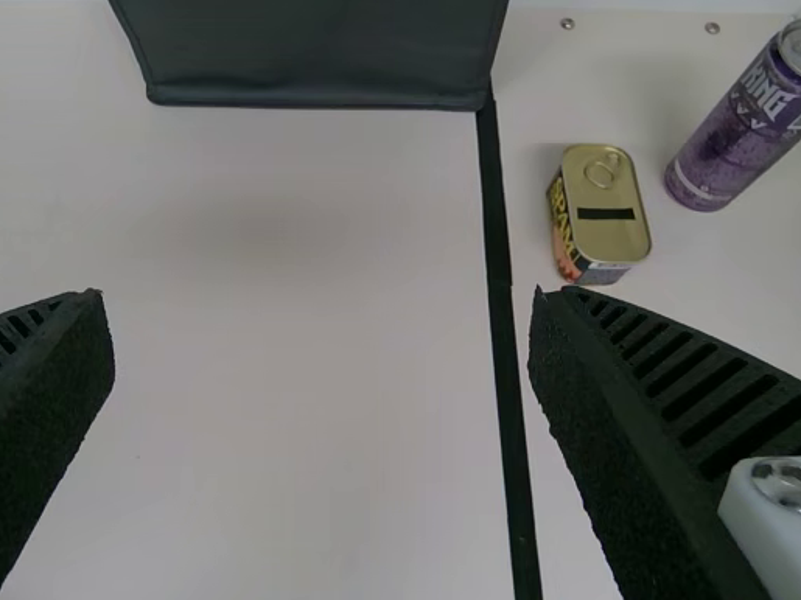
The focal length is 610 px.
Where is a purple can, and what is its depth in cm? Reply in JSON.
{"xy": [755, 128], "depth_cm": 40.8}
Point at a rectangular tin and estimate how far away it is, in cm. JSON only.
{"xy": [601, 215], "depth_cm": 44.5}
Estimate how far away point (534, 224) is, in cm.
49.3
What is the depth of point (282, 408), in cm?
42.9
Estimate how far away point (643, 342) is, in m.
0.095
